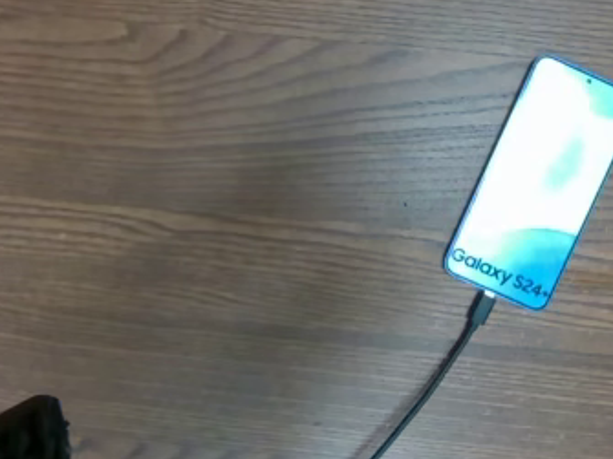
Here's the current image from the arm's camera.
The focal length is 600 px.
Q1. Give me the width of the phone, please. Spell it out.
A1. seventy-four millimetres

